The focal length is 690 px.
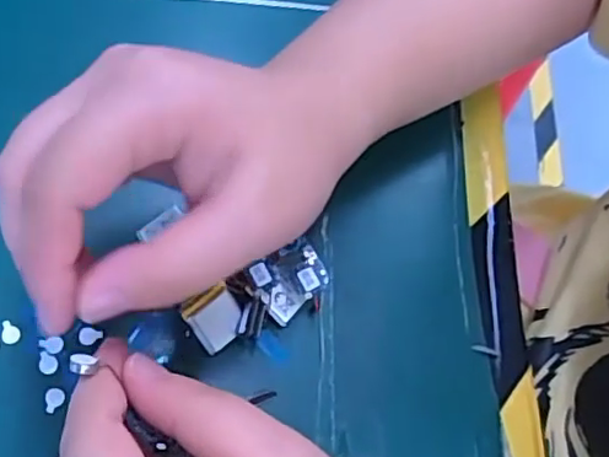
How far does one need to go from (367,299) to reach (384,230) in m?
0.03

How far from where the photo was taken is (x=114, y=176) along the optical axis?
17.5 cm

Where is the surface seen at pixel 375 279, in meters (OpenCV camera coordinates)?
(0.027, 0.022, 0.294)

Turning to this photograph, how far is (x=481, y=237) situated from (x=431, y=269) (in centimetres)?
2.9

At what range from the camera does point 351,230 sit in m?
0.30

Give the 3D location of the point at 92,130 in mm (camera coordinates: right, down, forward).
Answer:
(-55, -25, 174)

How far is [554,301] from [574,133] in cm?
17.5

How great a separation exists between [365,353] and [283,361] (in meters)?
0.03

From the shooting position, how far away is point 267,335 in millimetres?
276

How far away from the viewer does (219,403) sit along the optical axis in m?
0.18

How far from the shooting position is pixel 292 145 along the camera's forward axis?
8.33 inches

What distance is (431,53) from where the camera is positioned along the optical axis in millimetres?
265

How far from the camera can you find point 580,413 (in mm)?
337

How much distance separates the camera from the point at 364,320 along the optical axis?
0.945 ft

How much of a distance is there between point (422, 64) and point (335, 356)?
115mm

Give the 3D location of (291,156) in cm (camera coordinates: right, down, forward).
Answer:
(-0.5, -2.1, 20.9)

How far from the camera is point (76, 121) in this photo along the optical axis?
0.591 ft
